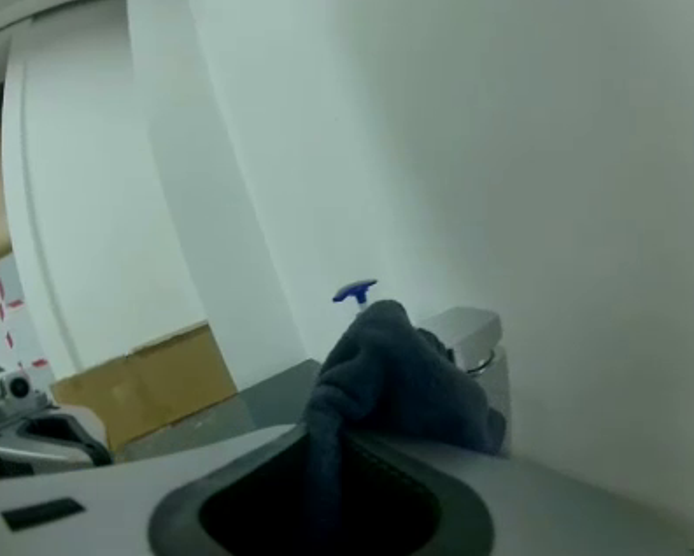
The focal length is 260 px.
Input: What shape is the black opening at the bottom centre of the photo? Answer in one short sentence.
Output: It is a rounded, roughly oval shape.
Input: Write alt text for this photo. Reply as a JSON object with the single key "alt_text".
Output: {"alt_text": "Tilted wrist-camera view of a dark cloth draped in front of a silver fixture, with a blue nozzle behind it and pale walls around."}
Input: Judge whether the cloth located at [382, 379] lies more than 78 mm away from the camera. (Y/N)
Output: Y
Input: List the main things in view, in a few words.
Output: Dark cloth, blue nozzle, silver fixture, brown cardboard, pale walls
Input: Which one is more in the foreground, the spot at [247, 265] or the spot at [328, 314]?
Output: The spot at [328, 314]
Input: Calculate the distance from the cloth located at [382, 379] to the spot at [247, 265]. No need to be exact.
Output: Roughly 581 mm
